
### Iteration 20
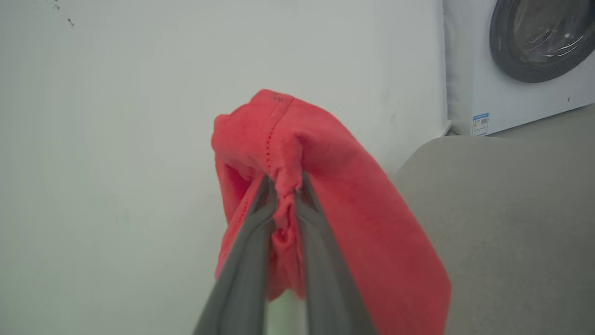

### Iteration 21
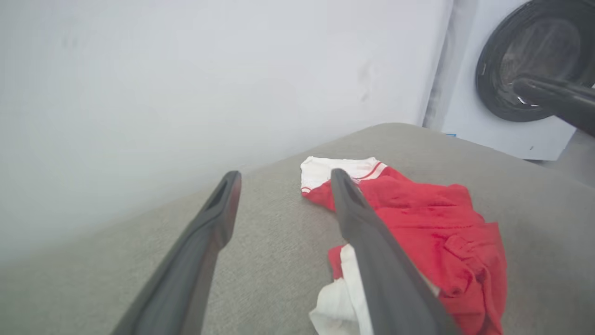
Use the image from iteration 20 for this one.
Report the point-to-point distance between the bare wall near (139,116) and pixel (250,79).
Straight line: 179mm.
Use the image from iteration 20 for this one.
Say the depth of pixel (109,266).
Around 318mm.
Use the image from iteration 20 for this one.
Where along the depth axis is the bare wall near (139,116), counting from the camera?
About 311mm.
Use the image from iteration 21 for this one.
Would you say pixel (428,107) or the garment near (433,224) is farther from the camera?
Pixel (428,107) is the more distant one.
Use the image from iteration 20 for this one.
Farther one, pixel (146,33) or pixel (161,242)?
Pixel (161,242), by depth.
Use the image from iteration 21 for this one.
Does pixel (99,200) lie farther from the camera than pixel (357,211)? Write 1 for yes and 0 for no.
1
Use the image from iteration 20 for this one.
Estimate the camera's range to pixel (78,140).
The depth is 275mm.
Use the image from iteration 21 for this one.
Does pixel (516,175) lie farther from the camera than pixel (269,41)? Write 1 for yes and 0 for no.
0
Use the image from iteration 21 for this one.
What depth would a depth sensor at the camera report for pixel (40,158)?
Its depth is about 365mm.
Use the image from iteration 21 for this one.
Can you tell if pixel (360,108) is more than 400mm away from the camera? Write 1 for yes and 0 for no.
1
